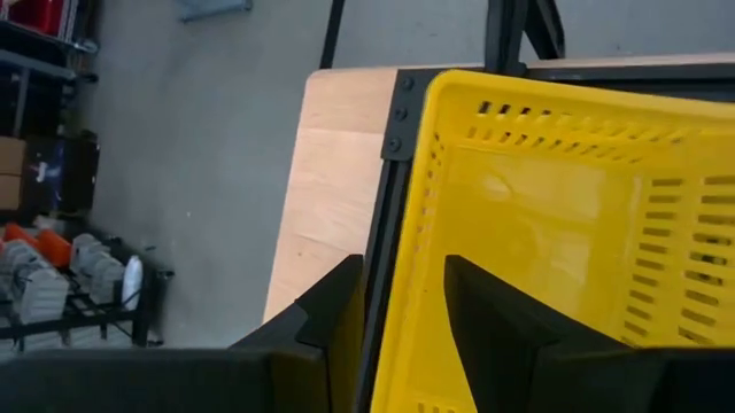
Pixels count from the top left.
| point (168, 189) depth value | 2.10m |
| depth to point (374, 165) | 0.28m |
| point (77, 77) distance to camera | 3.00m |
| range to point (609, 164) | 0.17m |
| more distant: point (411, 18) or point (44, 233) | point (44, 233) |
